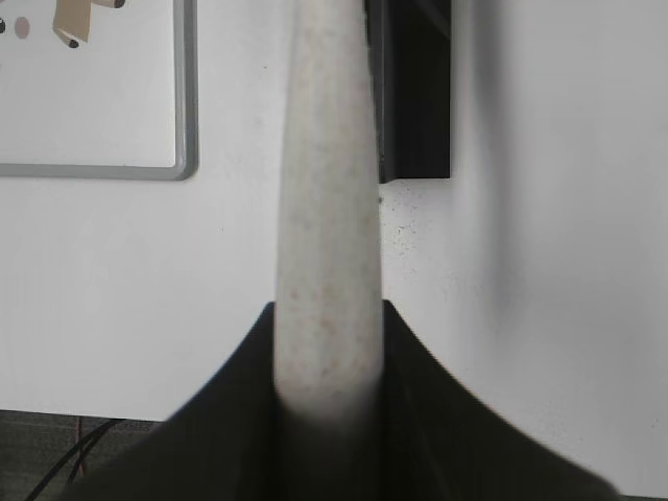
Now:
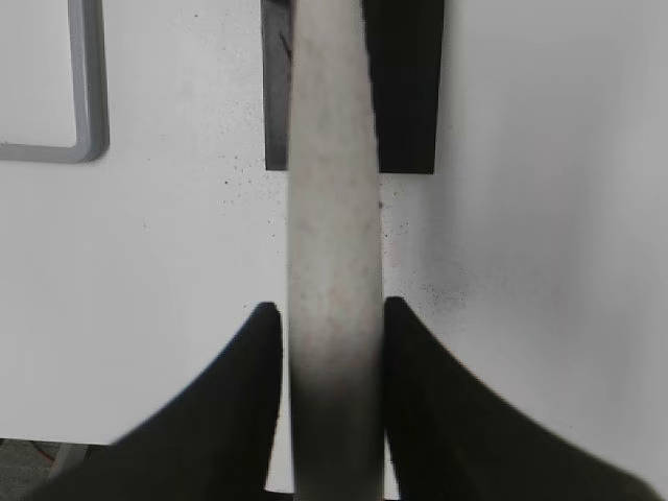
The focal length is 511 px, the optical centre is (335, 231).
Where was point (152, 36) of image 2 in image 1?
[234, 84]
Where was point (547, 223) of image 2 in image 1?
[549, 218]
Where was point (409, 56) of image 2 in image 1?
[426, 88]
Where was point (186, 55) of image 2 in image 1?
[257, 97]
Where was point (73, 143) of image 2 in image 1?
[173, 164]
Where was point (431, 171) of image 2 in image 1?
[447, 176]
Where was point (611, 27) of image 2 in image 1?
[586, 58]
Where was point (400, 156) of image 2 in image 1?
[422, 165]
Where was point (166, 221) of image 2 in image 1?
[238, 225]
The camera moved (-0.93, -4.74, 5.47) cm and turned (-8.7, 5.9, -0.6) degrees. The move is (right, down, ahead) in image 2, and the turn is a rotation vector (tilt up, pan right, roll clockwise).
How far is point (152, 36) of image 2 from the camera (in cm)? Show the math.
In image 1: (234, 84)
Lens distortion: small
Without the rotation = (234, 84) rotated by (8.7, -5.9, 0.6) degrees = (172, -12)
Disparity in y = -12 - 36 = -48 px
Pixels from centre = -12 - 231 = -243 px
Depth = (focal length × move down - pixels from centre × move ahead) / disparity = (511 × (-4.74) - (-243) × 5.47) / (-48) = (-2422.14 - (-1329.21)) / (-48) = -1092.93 / (-48) = 22.8 cm
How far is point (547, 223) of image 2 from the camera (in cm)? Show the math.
In image 1: (549, 218)
Lens distortion: small
Without the rotation = (549, 218) rotated by (8.7, -5.9, 0.6) degrees = (493, 143)
Disparity in y = 143 - 223 = -80 px
Pixels from centre = 143 - 231 = -88 px
Depth = (focal length × move down - pixels from centre × move ahead) / disparity = (511 × (-4.74) - (-88) × 5.47) / (-80) = (-2422.14 - (-481.36)) / (-80) = -1940.78 / (-80) = 24.3 cm
